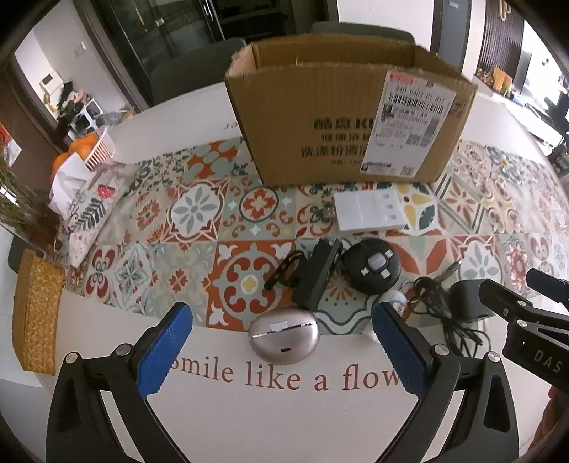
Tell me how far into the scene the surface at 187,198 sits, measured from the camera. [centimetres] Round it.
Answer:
29
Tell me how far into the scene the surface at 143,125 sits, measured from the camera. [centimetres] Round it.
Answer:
47
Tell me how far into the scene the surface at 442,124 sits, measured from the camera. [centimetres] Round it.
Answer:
15
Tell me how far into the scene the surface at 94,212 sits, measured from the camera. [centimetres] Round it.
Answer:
28
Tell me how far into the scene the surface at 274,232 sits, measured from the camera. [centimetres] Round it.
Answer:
25
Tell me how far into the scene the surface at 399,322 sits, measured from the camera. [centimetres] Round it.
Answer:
8
